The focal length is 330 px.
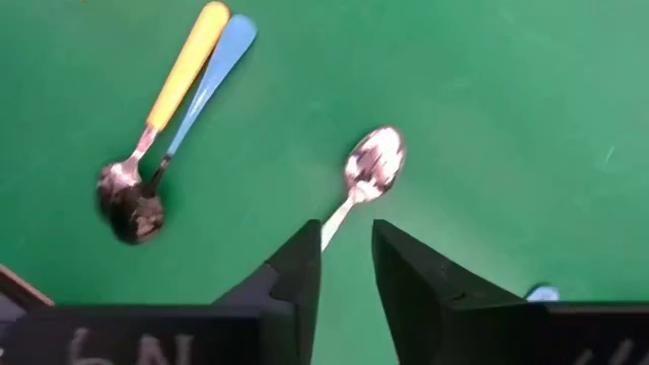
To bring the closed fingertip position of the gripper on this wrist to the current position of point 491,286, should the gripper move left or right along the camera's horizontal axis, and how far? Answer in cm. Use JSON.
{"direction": "right", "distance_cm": 2.3}

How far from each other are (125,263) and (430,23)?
30.5 centimetres

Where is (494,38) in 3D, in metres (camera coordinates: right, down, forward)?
(0.119, -0.098, 0.225)

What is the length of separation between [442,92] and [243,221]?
0.588 feet

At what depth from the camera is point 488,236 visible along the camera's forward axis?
0.259 m

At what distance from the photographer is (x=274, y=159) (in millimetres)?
251

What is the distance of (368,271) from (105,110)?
240mm

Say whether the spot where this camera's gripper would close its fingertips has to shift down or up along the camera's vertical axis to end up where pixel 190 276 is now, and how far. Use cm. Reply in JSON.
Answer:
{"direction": "down", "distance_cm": 6.3}

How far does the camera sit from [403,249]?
82 mm

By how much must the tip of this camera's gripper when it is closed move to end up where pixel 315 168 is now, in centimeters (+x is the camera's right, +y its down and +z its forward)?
(-1.5, -2.7, 14.3)

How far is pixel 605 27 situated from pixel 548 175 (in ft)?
0.345

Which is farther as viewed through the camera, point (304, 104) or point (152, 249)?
point (152, 249)

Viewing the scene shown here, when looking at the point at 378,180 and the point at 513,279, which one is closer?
the point at 378,180

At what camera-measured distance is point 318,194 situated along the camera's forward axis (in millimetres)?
256

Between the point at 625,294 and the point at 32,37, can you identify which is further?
the point at 625,294

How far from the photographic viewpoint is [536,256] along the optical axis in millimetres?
262

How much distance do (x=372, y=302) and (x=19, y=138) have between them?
0.313 metres

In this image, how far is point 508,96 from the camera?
0.234 m

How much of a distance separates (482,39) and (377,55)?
72mm

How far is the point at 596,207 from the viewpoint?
0.821 feet

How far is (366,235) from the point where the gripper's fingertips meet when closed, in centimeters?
15.8

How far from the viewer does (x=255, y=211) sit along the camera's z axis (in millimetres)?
262

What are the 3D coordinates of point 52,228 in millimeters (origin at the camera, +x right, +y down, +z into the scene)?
(-227, 41, 274)

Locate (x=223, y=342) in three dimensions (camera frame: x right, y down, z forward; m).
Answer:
(-0.010, 0.017, 0.034)

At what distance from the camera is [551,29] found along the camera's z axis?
0.729 ft
